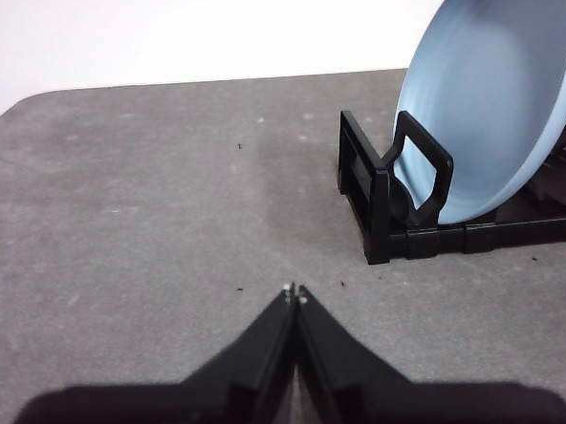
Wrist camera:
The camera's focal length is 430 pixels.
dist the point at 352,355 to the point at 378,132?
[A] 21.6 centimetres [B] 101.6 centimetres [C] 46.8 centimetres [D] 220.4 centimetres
[C] 46.8 centimetres

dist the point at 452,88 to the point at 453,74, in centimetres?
1.2 centimetres

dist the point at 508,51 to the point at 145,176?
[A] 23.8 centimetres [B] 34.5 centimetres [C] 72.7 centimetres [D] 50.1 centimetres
[B] 34.5 centimetres

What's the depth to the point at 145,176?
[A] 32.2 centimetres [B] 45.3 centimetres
[B] 45.3 centimetres

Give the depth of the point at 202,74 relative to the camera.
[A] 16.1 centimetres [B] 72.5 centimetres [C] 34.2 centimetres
[B] 72.5 centimetres

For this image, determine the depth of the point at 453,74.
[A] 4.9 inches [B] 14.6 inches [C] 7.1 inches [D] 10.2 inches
[B] 14.6 inches

